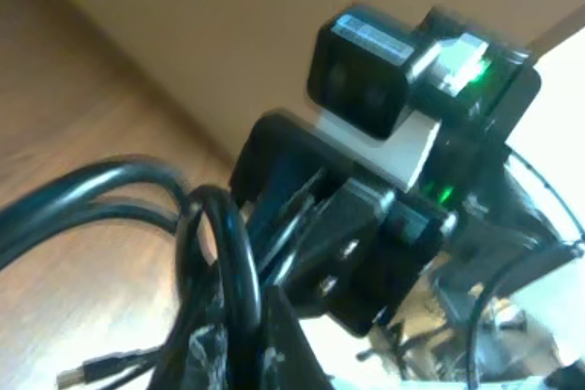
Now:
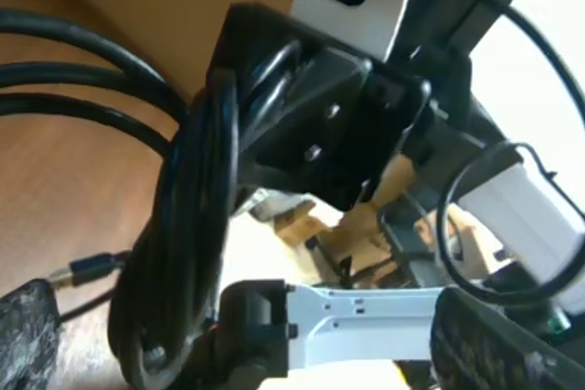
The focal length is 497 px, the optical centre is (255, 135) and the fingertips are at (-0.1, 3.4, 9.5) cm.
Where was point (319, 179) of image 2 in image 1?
[335, 302]
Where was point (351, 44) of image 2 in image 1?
[376, 169]
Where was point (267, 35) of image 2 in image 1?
[291, 154]
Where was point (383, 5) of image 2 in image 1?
[410, 134]
